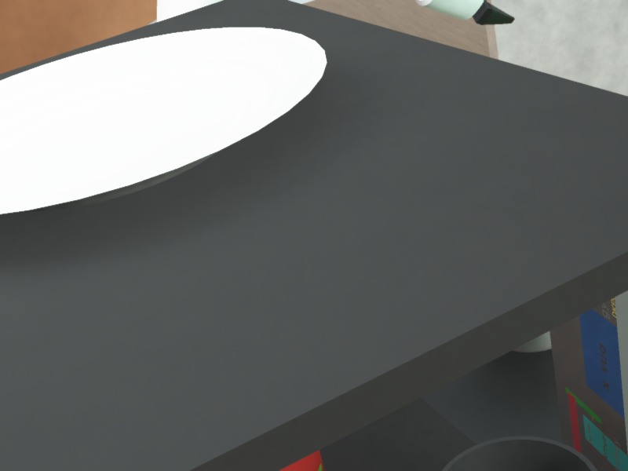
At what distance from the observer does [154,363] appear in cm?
30.9

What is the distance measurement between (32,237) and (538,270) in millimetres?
216

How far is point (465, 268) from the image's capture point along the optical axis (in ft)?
1.051

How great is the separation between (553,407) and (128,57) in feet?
1.309

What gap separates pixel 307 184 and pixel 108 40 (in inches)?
13.46

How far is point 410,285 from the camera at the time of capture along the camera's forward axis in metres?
0.319

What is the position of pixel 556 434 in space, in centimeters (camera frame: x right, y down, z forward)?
(17.3, 14.2, 70.8)

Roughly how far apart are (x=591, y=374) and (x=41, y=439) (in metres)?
0.394

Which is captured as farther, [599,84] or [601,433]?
[599,84]

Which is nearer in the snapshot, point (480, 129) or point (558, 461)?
point (480, 129)

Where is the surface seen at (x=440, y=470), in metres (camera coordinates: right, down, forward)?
(0.087, 0.161, 0.680)

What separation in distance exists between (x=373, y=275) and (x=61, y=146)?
23.3cm

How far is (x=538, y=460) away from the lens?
566mm

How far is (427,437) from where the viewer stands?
713 mm

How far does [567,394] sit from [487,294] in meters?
0.360

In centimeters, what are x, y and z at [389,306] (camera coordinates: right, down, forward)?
(2.4, 2.2, 31.0)

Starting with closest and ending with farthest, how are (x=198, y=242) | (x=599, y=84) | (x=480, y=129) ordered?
(x=198, y=242) → (x=480, y=129) → (x=599, y=84)

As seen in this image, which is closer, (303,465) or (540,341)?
(303,465)

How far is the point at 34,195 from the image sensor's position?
1.467 ft

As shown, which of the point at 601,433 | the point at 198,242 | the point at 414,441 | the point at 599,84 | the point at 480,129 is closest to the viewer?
the point at 198,242

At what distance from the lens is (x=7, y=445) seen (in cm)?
28.7

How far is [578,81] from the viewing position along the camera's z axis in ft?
9.192

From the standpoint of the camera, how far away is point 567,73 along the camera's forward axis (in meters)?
2.783
